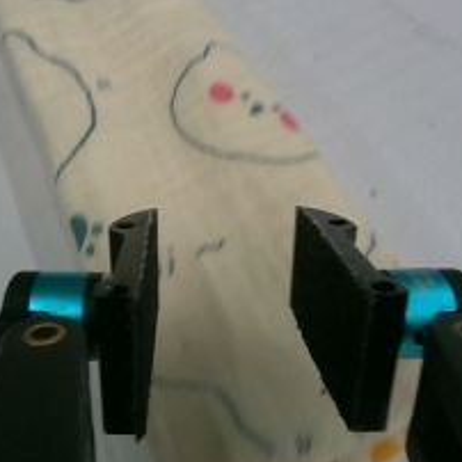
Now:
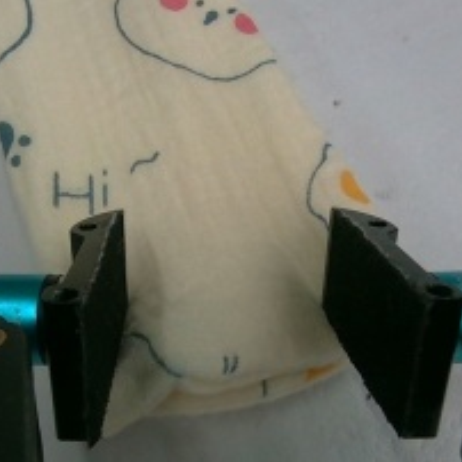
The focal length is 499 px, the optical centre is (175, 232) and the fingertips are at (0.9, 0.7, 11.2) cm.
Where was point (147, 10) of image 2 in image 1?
[199, 103]
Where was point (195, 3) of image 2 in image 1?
[241, 96]
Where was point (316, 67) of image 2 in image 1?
[352, 158]
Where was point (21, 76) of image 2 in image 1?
[89, 171]
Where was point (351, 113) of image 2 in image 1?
[388, 201]
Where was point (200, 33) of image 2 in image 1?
[247, 123]
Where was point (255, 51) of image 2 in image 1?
[294, 146]
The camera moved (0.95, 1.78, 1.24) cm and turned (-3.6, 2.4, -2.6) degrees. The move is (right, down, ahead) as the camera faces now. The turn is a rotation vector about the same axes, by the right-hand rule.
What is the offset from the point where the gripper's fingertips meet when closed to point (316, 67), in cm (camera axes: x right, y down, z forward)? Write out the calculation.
In image 1: (352, 158)
Lens distortion: small
With the camera's turn undone = (352, 158) rotated by (3.6, -2.4, 2.6) degrees = (334, 135)
Disparity in y = 135 - 67 = 68 px
Pixels from centre = 135 - 232 = -97 px
Depth = (focal length * move down - pixels from centre * move ahead) / disparity = (499 * 1.78 - (-97) * 1.24) / 68 = (888.22 - (-120.28)) / 68 = 1008.5 / 68 = 14.8 cm
Right of the camera = (x - centre x) * depth / focal length = (316 - 175) * 14.8 / 499 = 4.2 cm
Down from the camera = (y - centre y) * depth / focal length = (67 - 232) * 14.8 / 499 = -4.9 cm
From the fingertips = (right, down, depth) - fingertips = (4.2, -4.9, 14.8) - (0.9, 0.7, 11.2) = (3.3, -5.6, 3.6) cm
Would closing now pinch that exact spot? no
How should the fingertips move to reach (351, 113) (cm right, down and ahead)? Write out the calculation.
In image 1: (388, 201)
Lens distortion: small
With the camera's turn undone = (388, 201) rotated by (3.6, -2.4, 2.6) degrees = (367, 179)
Disparity in y = 179 - 113 = 66 px
Pixels from centre = 179 - 232 = -53 px
Depth = (focal length * move down - pixels from centre * move ahead) / disparity = (499 * 1.78 - (-53) * 1.24) / 66 = (888.22 - (-65.72)) / 66 = 953.94 / 66 = 14.5 cm
Right of the camera = (x - centre x) * depth / focal length = (351 - 175) * 14.5 / 499 = 5.1 cm
Down from the camera = (y - centre y) * depth / focal length = (113 - 232) * 14.5 / 499 = -3.5 cm
From the fingertips = (right, down, depth) - fingertips = (5.1, -3.5, 14.5) - (0.9, 0.7, 11.2) = (4.2, -4.2, 3.3) cm
Would closing now pinch that exact spot? no
